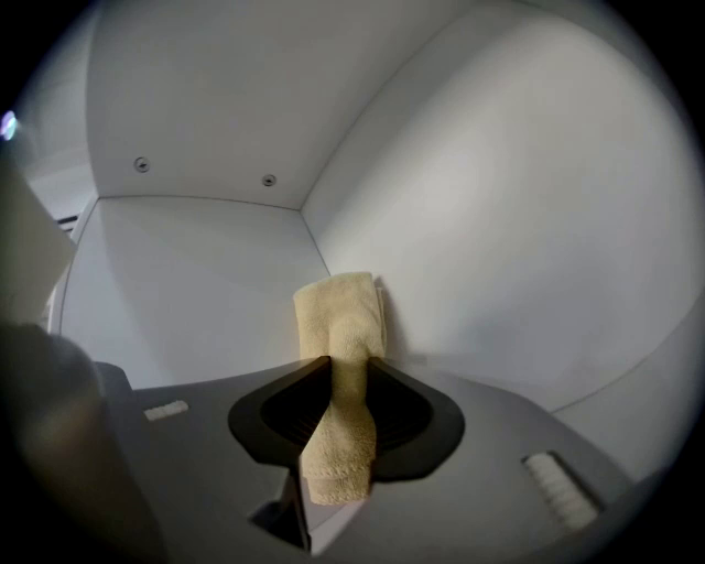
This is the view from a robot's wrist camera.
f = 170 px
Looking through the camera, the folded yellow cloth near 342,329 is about 4.4 inches away.
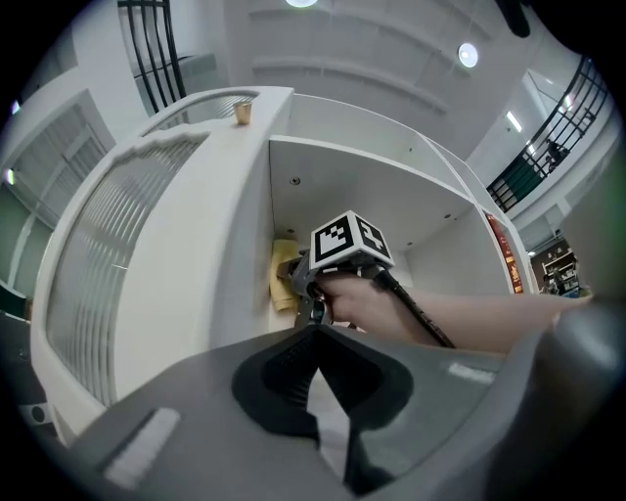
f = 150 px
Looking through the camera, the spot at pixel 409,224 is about 11.1 inches away.
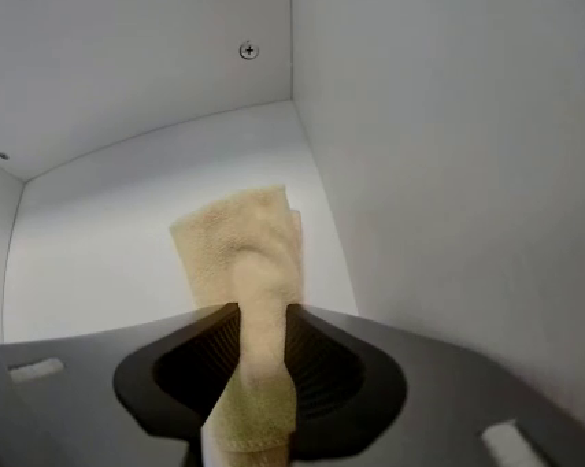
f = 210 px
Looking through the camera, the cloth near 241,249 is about 4.6 inches away.
